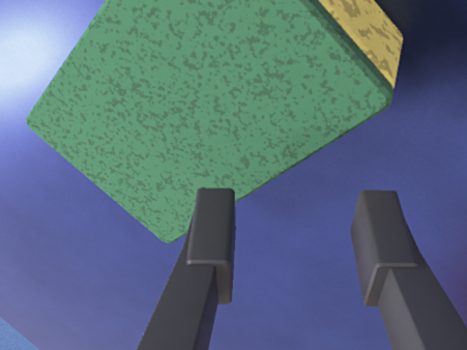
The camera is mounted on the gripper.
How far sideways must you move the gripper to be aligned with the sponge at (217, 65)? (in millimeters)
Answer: Left: 19 mm
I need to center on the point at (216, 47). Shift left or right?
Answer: Left
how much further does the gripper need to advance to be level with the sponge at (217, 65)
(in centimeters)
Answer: 1.6 cm
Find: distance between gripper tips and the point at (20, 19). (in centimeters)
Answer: 12.1 cm
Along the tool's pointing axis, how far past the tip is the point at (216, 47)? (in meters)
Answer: 0.016 m
